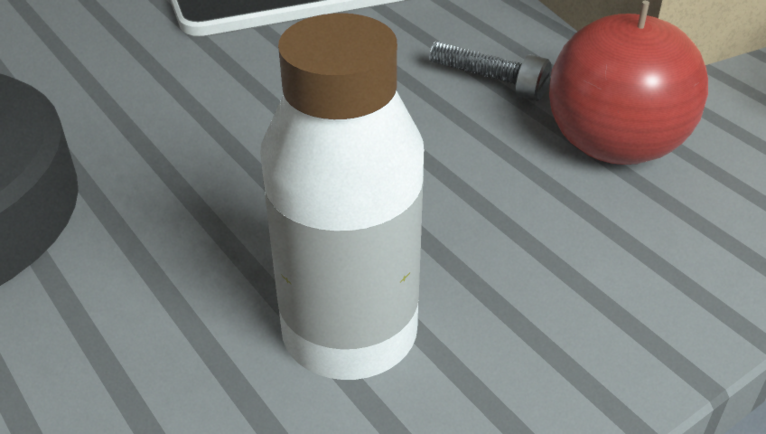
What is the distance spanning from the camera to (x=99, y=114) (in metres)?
0.385

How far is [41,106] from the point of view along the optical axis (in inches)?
12.97

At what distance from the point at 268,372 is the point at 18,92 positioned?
15.1cm

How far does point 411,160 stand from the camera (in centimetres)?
23.6

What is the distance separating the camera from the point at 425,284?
1.015 feet

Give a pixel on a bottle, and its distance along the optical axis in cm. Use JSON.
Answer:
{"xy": [343, 198], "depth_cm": 22.9}

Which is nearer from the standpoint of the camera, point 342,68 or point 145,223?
point 342,68

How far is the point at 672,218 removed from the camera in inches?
13.17

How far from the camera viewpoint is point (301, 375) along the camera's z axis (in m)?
0.280

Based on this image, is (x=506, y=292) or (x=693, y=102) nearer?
(x=506, y=292)

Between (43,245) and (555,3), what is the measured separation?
273mm

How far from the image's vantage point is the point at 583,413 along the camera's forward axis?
0.883ft

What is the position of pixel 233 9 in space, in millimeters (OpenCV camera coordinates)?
(-74, -102, 437)

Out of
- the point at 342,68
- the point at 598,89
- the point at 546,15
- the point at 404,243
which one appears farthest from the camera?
the point at 546,15

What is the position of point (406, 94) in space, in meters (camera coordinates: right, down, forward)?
(0.010, -0.055, 0.396)

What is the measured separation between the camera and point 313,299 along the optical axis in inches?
10.09

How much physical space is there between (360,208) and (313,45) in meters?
0.043

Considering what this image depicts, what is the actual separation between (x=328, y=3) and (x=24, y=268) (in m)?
0.208
